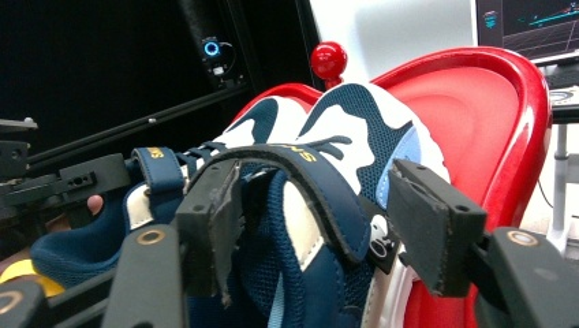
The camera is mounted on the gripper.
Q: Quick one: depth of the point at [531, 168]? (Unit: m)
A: about 0.144 m
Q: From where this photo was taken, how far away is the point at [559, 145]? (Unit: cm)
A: about 122.4 cm
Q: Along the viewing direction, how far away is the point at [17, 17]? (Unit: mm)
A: about 867 mm
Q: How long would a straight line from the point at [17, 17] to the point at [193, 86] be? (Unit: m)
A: about 0.552 m
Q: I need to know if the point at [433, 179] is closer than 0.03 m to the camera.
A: no
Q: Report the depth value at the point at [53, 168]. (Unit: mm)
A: about 907 mm
